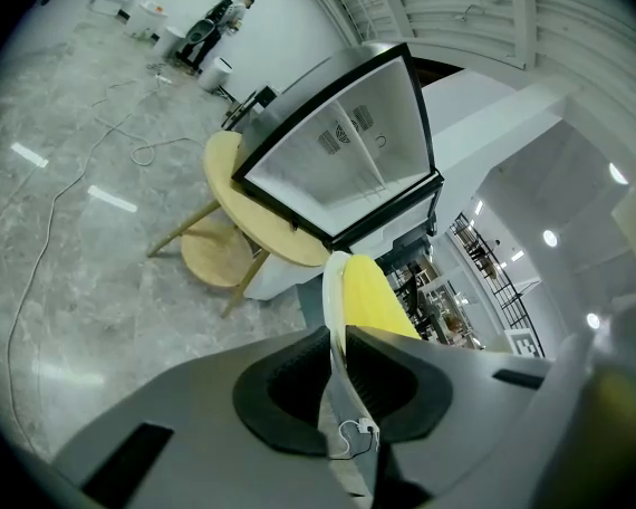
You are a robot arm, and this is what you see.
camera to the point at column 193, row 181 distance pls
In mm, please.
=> 1121 millimeters.
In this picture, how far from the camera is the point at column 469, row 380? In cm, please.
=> 3.5 centimeters.
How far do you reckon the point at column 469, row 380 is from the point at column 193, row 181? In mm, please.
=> 1620 millimeters.
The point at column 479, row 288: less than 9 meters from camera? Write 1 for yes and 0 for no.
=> 1
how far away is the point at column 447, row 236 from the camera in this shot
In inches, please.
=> 206.1 inches.
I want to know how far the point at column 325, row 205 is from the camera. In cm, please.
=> 69.4 centimeters.
